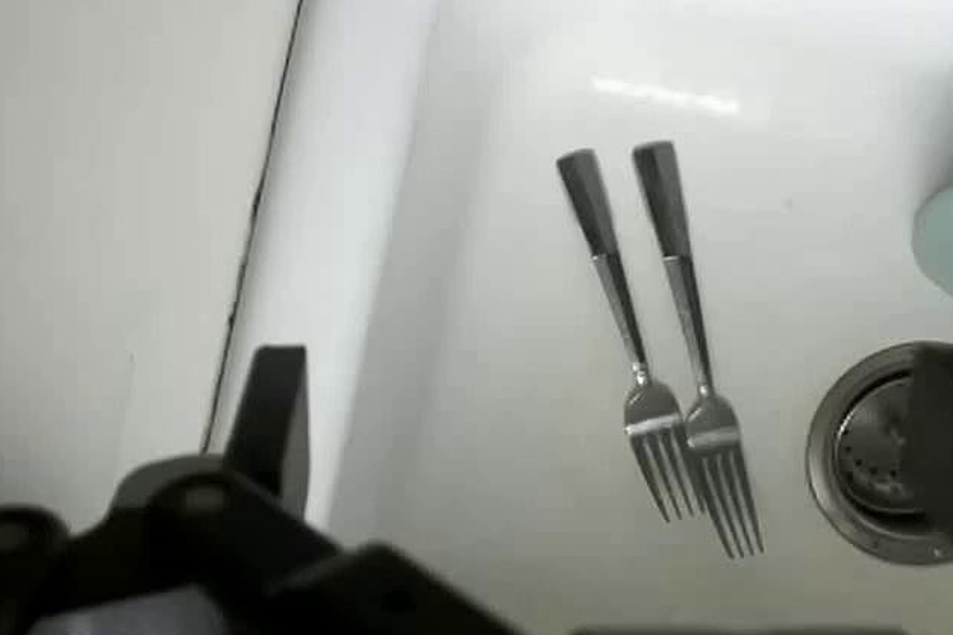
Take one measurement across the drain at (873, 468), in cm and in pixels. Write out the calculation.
Actual size ≈ 10.0 cm
Edges: (857, 364), (888, 559)
Size in the image = √((888 − 857)² + (559 − 364)²) = 197 px
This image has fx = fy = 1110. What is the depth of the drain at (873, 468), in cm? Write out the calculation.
Depth = focal length × actual size ÷ size in the image = 1110 × 10.0 ÷ 197 = 56.3 cm
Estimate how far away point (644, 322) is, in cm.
56.7
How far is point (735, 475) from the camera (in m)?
0.57
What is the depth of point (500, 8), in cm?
37.2
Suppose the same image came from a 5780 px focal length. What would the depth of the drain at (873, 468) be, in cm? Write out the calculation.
Depth = focal length × actual size ÷ size in the image = 5780 × 10.0 ÷ 197 = 293.4 cm
